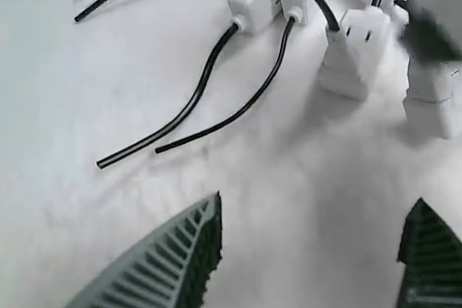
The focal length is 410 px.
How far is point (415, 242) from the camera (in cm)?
10.3
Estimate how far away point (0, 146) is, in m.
0.28
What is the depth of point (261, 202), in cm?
22.1
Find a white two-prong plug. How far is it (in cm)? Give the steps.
Pixel: (356, 48)
Edge pixels: (345, 95), (364, 9)
Span in the image = sqrt((364 - 345)**2 + (95 - 9)**2) = 88 px
Physical span ~ 5.3 cm
Depth = focal length * physical span / span in the image = 410 * 5.3 / 88 = 24.7 cm
